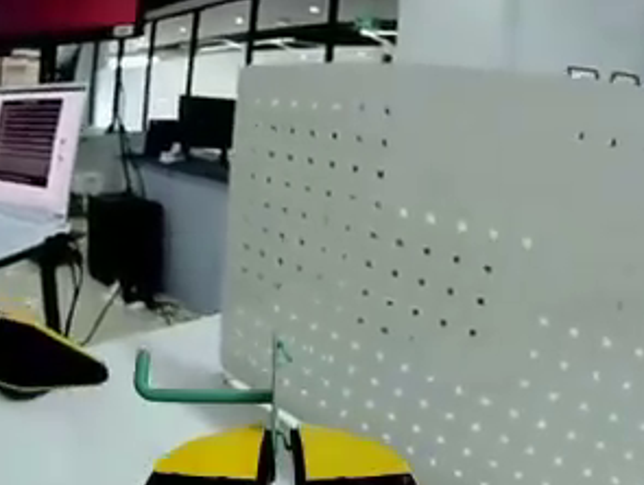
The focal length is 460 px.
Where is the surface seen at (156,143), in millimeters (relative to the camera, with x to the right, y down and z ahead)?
(-1051, -628, 2754)

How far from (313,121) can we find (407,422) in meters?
0.283

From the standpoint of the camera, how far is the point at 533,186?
0.292m

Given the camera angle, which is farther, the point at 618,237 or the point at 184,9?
the point at 184,9

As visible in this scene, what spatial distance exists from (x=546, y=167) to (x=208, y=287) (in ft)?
7.420

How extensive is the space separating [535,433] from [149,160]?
2.726m

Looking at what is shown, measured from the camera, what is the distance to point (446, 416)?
35.7 centimetres

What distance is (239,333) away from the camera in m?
0.519

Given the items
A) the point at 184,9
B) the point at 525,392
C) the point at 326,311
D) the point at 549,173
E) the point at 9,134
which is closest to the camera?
the point at 549,173

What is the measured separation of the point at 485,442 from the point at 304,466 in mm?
304

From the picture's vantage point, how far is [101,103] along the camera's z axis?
18.975 ft

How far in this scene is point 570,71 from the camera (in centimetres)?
224.5

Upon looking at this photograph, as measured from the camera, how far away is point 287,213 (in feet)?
1.464

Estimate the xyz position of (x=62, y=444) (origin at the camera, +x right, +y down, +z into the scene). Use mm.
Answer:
(-248, 203, 369)

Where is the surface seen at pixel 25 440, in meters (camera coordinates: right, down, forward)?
(-0.286, 0.202, 0.357)

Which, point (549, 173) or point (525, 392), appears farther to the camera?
point (525, 392)

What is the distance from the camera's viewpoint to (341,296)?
0.415 meters

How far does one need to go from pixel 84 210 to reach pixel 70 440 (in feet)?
13.337

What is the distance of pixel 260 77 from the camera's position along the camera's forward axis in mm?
446

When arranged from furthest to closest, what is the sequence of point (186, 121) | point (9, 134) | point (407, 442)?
point (186, 121) > point (9, 134) > point (407, 442)

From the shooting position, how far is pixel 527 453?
1.020 feet

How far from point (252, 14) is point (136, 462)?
4677 millimetres

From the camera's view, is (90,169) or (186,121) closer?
(186,121)
